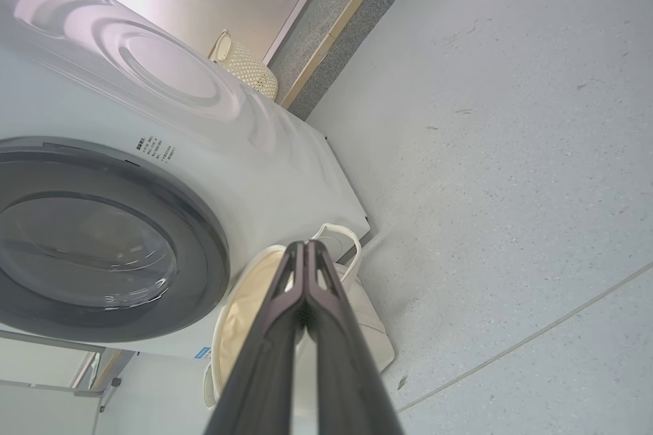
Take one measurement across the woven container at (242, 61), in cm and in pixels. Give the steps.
True size ≈ 26.4 cm
Endpoints: (215, 42), (278, 87)
Size in the image = √((278 - 215)² + (87 - 42)²) = 77 px
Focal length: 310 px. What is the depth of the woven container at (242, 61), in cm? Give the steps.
Distance = focal length × true size / size in the image = 310 × 26.4 / 77 = 106.3 cm
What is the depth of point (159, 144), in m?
0.452
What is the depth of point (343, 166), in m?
0.903
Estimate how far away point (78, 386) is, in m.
2.264
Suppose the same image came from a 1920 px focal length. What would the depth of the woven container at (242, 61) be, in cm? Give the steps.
Distance = focal length × true size / size in the image = 1920 × 26.4 / 77 = 658.3 cm
